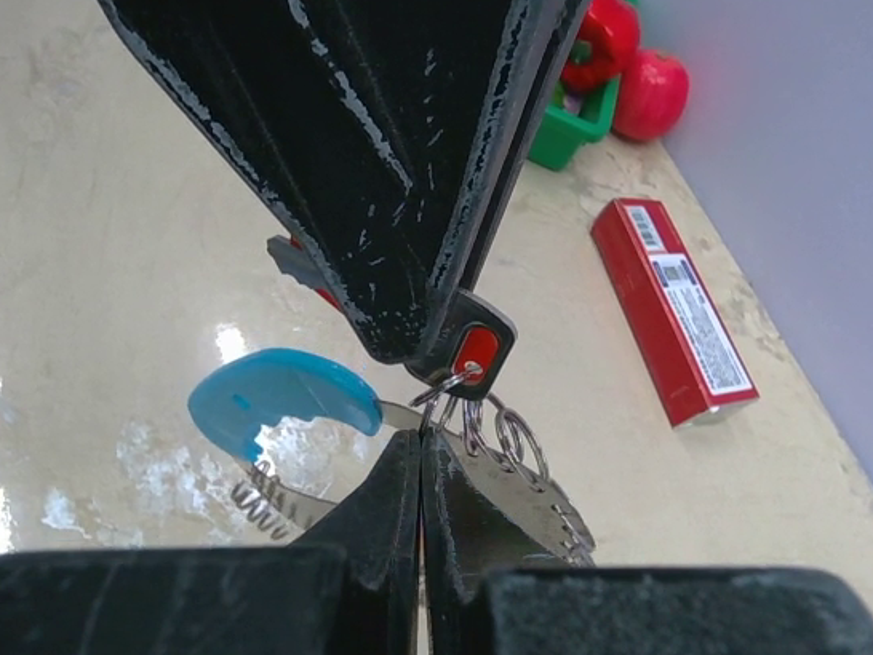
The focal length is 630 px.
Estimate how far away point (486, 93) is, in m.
0.085
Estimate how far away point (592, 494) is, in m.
0.426
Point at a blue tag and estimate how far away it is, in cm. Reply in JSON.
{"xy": [251, 392], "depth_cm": 17.6}
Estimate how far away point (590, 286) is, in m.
0.512
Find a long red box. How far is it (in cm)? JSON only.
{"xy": [696, 368], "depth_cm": 44.8}
